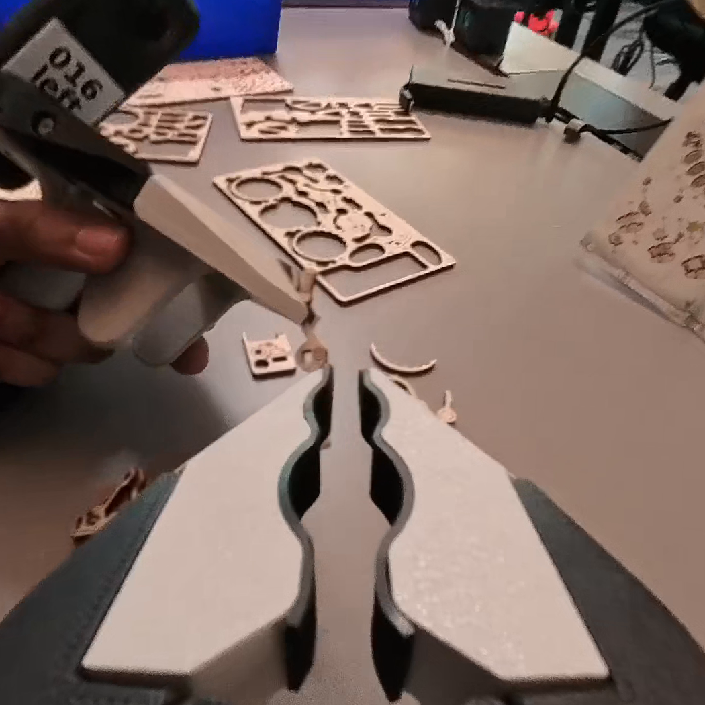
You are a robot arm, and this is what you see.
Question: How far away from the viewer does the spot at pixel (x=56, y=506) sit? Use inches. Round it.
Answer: I'd say 8 inches.

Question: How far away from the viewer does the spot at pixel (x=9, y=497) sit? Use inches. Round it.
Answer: I'd say 8 inches.

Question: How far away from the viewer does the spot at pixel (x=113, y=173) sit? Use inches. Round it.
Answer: I'd say 7 inches.

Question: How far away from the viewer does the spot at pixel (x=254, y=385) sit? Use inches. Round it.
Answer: I'd say 10 inches.

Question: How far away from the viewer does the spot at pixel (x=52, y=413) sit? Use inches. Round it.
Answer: I'd say 9 inches.

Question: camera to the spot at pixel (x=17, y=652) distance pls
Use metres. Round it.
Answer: About 0.06 metres.

